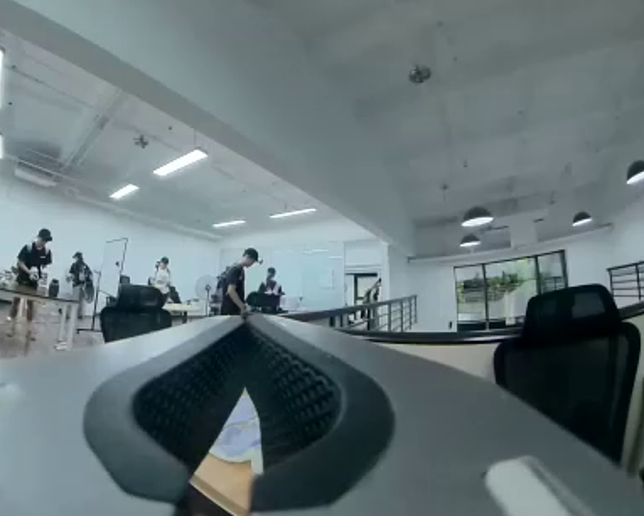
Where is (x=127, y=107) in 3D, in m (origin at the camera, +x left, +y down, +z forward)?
(2.670, -2.041, 2.448)

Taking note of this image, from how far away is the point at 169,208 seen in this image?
18.237 feet

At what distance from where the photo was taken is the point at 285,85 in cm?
185.5

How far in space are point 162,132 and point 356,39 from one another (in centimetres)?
321.1

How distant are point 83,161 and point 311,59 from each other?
5.03 meters

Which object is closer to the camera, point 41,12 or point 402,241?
point 41,12

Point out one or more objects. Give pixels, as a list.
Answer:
- shirt (235,434)

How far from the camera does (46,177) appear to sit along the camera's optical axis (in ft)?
10.07

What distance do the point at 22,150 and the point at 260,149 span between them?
215.73 inches

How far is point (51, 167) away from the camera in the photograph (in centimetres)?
309.6

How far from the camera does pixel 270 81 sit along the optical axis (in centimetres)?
167.8

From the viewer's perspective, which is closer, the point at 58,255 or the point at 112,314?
the point at 112,314

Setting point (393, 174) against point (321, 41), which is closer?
point (321, 41)

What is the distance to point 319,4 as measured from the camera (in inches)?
64.54

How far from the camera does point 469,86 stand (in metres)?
2.83

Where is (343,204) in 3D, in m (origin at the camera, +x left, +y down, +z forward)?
(-0.255, -0.600, 2.967)

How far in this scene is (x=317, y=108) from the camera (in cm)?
235.9

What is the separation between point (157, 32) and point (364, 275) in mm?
5516
